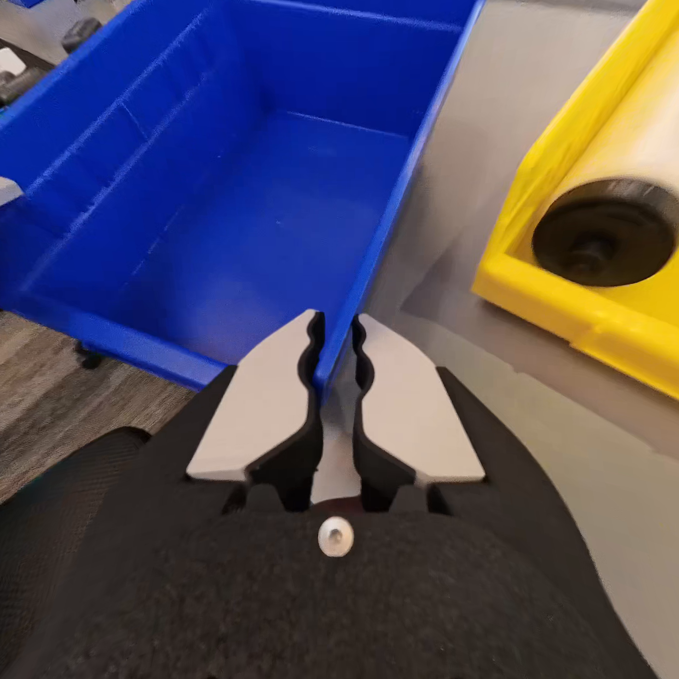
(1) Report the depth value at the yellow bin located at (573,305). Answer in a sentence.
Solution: The picture puts the yellow bin located at (573,305) at a depth of 14.4 centimetres.
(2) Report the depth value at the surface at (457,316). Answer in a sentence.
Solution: The picture puts the surface at (457,316) at a depth of 20.6 centimetres.
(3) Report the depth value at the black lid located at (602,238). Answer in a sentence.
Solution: The picture puts the black lid located at (602,238) at a depth of 15.8 centimetres.
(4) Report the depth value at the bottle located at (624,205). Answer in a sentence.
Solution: The picture puts the bottle located at (624,205) at a depth of 14.2 centimetres.
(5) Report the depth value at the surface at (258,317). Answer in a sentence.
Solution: The picture puts the surface at (258,317) at a depth of 20.9 centimetres.
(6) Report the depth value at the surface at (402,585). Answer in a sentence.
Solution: The picture puts the surface at (402,585) at a depth of 4.4 centimetres.
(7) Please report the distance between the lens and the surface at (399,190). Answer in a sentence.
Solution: The surface at (399,190) has a depth from the camera of 12.8 centimetres.
